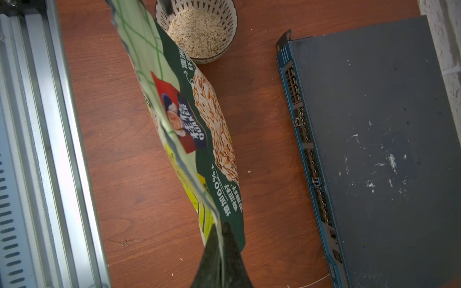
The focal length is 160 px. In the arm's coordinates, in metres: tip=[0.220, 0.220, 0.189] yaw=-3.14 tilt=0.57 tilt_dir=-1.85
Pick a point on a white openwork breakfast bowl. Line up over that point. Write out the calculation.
White openwork breakfast bowl: at (229, 14)
Spot straight below the gripper: (203, 182)
Error right in the picture ≈ 0.030 m
Error up in the picture ≈ 0.240 m
Picture right, in the arm's axes = (cos(yaw), sin(yaw)) = (cos(-3.14), sin(-3.14)) = (-1.000, -0.002)
Picture up, in the arm's axes = (-sin(yaw), cos(yaw)) = (0.002, -1.000)
Move = error right × picture right + error up × picture up = 0.030 × (-1.000, -0.002) + 0.240 × (0.002, -1.000) = (-0.030, -0.240) m
New position = tip + move = (0.220, 0.220) + (-0.030, -0.240) = (0.190, -0.020) m
Distance to move = √((-0.030)² + (-0.240)²) = 0.242 m
Lined up to begin with (within 0.02 m)? 0.242 ≥ 0.02, so no
